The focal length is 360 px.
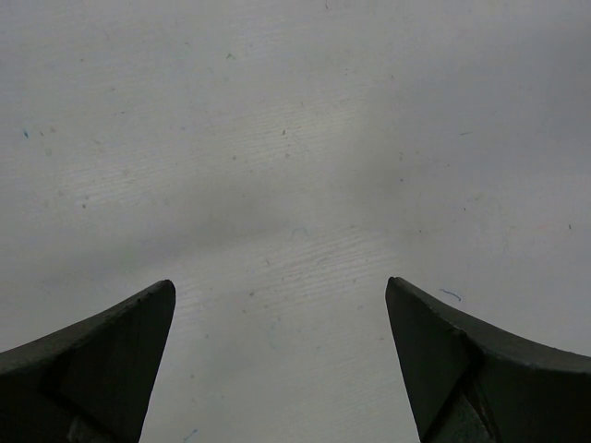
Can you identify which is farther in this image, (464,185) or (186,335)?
(464,185)

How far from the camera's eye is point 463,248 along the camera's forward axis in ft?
1.06

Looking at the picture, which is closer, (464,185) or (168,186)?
(168,186)

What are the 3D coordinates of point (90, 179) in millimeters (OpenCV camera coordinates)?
(-158, -34, 267)

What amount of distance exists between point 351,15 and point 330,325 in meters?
0.26

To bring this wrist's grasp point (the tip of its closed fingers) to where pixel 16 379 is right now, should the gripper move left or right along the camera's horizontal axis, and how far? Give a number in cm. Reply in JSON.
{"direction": "left", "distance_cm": 4.3}

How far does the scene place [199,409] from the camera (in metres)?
0.30

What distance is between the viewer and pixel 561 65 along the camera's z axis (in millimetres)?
318

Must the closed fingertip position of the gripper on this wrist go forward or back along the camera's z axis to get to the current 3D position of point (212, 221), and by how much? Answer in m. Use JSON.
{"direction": "forward", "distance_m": 0.137}

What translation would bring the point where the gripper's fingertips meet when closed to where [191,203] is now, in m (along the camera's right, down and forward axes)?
(-0.078, -0.041, 0.133)

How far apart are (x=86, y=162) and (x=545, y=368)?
11.65 inches

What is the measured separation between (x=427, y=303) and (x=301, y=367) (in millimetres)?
224

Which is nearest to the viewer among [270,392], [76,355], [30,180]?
[76,355]

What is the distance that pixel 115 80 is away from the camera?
0.860ft

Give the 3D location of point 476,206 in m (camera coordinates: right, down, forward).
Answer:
(0.157, -0.016, 0.321)

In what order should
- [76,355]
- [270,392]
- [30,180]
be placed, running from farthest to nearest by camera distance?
[270,392]
[30,180]
[76,355]

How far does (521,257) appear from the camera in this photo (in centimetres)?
33.4

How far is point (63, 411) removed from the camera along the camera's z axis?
77mm

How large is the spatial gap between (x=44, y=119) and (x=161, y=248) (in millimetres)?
124

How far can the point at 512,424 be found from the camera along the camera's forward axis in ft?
0.21

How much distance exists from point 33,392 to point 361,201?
0.26m

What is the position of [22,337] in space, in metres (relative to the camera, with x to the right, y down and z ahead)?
(-0.213, 0.086, 0.272)

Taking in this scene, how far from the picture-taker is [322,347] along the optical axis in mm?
312

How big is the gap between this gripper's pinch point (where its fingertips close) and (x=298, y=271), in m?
0.15

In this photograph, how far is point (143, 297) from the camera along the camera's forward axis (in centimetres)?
12.1

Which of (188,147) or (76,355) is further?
(188,147)

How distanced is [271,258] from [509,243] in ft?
0.72
